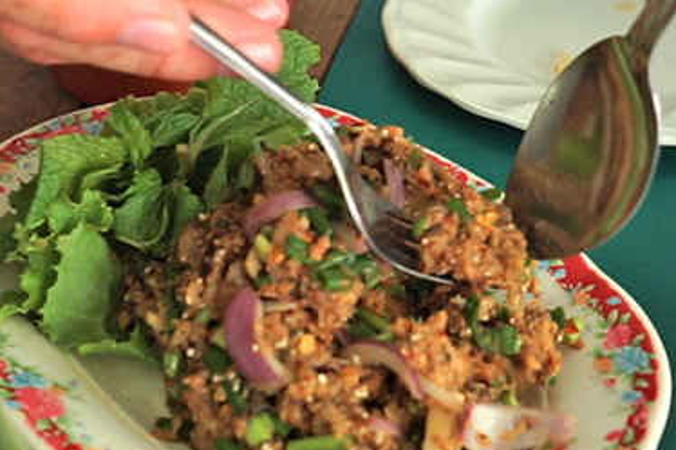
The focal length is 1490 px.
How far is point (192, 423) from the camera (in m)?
0.458
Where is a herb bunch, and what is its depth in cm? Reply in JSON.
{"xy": [134, 197], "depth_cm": 50.2}
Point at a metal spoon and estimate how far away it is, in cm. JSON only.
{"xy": [597, 134], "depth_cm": 47.9}
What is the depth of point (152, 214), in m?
0.505
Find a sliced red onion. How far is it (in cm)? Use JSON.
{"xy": [514, 429], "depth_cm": 44.4}
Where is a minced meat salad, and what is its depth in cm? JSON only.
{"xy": [293, 304], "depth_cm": 45.1}
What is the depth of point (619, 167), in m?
0.470
